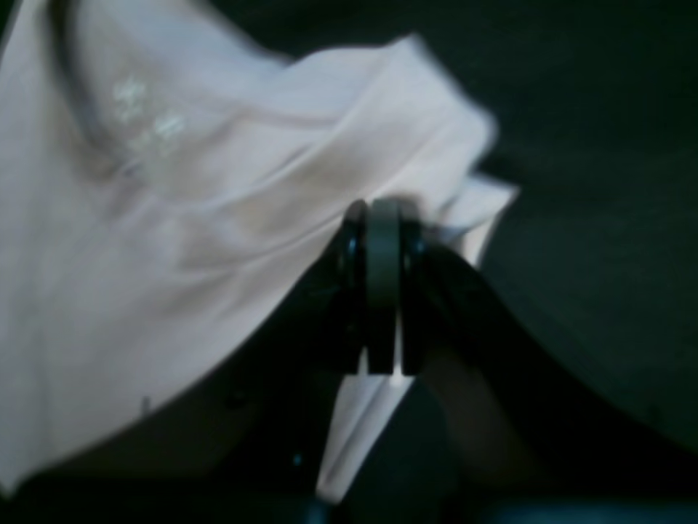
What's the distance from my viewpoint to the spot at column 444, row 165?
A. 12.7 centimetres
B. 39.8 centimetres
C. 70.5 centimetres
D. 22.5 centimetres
A
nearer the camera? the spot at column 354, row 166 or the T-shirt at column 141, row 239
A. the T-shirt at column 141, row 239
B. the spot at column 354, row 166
B
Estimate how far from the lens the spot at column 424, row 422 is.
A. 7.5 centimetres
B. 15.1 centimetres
B
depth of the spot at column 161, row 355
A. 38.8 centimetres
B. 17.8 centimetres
B
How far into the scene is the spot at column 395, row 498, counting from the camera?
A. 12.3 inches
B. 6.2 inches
B
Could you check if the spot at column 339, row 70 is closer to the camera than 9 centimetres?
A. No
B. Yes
A
